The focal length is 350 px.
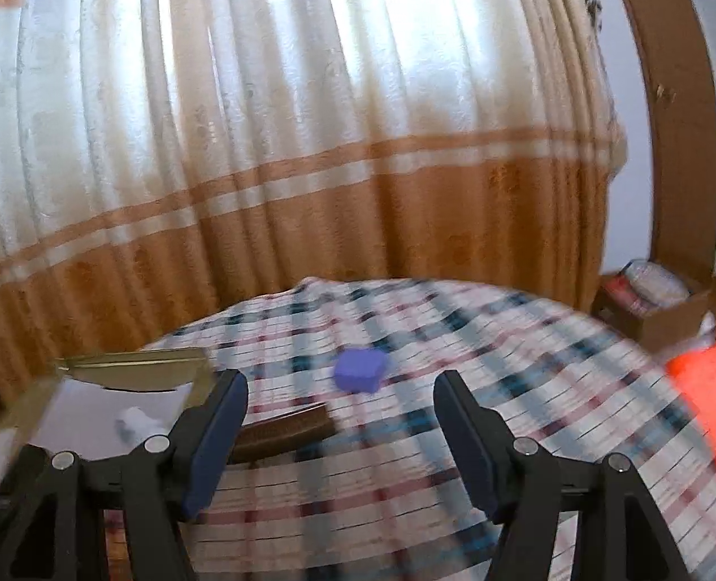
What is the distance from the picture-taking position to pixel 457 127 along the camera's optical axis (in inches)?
24.49

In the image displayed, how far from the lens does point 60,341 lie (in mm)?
584

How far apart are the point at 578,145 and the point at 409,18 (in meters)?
0.460

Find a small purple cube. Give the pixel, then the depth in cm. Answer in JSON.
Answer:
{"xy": [359, 370], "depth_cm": 27.6}

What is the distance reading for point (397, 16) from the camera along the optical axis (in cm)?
51.8

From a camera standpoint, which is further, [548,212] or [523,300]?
[548,212]

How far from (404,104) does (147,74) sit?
474mm

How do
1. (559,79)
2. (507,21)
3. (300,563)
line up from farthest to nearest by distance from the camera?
(559,79), (507,21), (300,563)

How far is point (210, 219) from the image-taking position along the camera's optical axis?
1.882 feet

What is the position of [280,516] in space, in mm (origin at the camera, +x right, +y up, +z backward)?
(-45, -137, -174)

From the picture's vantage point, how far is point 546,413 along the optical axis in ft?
0.690

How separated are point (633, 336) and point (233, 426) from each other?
0.950m

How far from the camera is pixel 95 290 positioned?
0.591 metres

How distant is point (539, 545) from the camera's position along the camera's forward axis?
0.041 meters

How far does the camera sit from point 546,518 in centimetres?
4.7

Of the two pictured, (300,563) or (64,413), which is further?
(64,413)

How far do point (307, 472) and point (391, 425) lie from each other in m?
0.069

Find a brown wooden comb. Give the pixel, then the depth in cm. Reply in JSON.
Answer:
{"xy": [287, 432], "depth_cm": 22.4}

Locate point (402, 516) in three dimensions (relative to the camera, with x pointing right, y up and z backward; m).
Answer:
(0.027, -0.129, -0.167)
